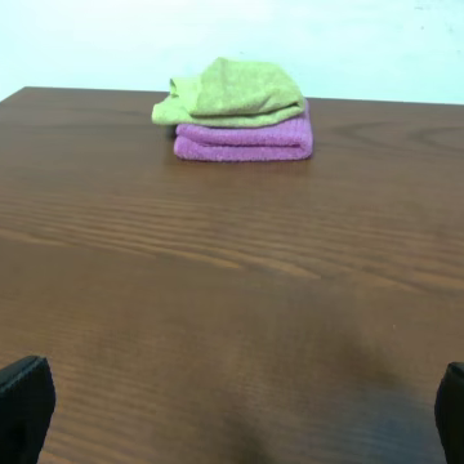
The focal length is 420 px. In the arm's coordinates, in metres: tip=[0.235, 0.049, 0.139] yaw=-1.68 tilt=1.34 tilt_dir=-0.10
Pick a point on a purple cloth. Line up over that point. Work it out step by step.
Purple cloth: at (280, 142)
Spot straight below the gripper: below the picture
Offset right in the picture ~ 0.035 m
Offset up in the picture ~ 0.364 m
Picture right, in the arm's axes = (cos(yaw), sin(yaw)) = (cos(-1.68), sin(-1.68)) = (-0.109, -0.994)
Picture up, in the arm's axes = (-sin(yaw), cos(yaw)) = (0.994, -0.109)
Move = offset right * picture right + offset up * picture up = 0.035 * (-0.109, -0.994) + 0.364 * (0.994, -0.109) = (0.358, -0.074) m
Target = tip + move = (0.235, 0.049) + (0.358, -0.074) = (0.593, -0.025) m
Length of the move = sqrt(0.358**2 + (-0.074)**2) = 0.366 m
Lined up before moving (within 0.02 m)? 0.366 >= 0.02, so no
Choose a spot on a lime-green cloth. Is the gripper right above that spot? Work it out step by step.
Lime-green cloth: at (242, 94)
Spot straight below the gripper: below the picture
Offset right in the picture ~ -0.005 m
Offset up in the picture ~ 0.411 m
Picture right, in the arm's axes = (cos(yaw), sin(yaw)) = (cos(-1.68), sin(-1.68)) = (-0.109, -0.994)
Picture up, in the arm's axes = (-sin(yaw), cos(yaw)) = (0.994, -0.109)
Move = offset right * picture right + offset up * picture up = -0.005 * (-0.109, -0.994) + 0.411 * (0.994, -0.109) = (0.409, -0.040) m
Target = tip + move = (0.235, 0.049) + (0.409, -0.040) = (0.644, 0.009) m
Length of the move = sqrt(0.409**2 + (-0.040)**2) = 0.411 m
Lined up (within 0.02 m)? 0.411 >= 0.02, so no
